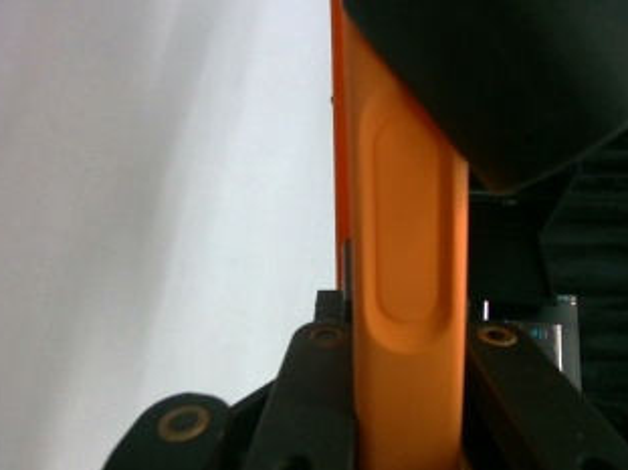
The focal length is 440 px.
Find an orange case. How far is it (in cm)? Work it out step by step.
Location: (406, 166)
Edge pixels: (353, 244), (465, 237)
Size in pixels = sqrt((465 - 353)**2 + (244 - 237)**2) = 112 px
Physical size ~ 1.3 cm
Distance = focal length * physical size / size in pixels = 440 * 1.3 / 112 = 5.1 cm
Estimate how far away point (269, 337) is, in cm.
28.5
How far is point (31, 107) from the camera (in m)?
0.121
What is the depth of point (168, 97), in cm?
17.7
